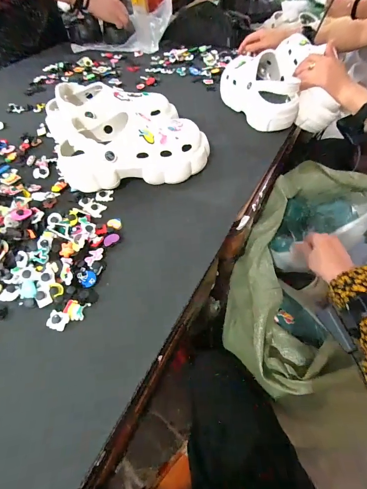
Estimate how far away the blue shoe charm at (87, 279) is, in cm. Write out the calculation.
Opposite edges: (77, 277), (96, 277)
Actual size: about 2.7 cm
Size in the image = 96 - 77 = 19 px
Focal length: about 270 px
Distance = focal length * actual size / size in the image = 270 * 2.7 / 19 = 38.4 cm
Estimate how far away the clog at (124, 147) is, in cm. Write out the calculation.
Opposite edges: (57, 157), (208, 142)
Actual size: about 27.7 cm
Size in the image = sqrt((208 - 57)^2 + (157 - 142)^2) = 152 px
Distance = focal length * actual size / size in the image = 270 * 27.7 / 152 = 49.2 cm
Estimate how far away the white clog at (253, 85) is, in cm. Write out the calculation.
Opposite edges: (267, 50), (267, 132)
Actual size: about 19.4 cm
Size in the image = 132 - 50 = 82 px
Distance = focal length * actual size / size in the image = 270 * 19.4 / 82 = 63.9 cm
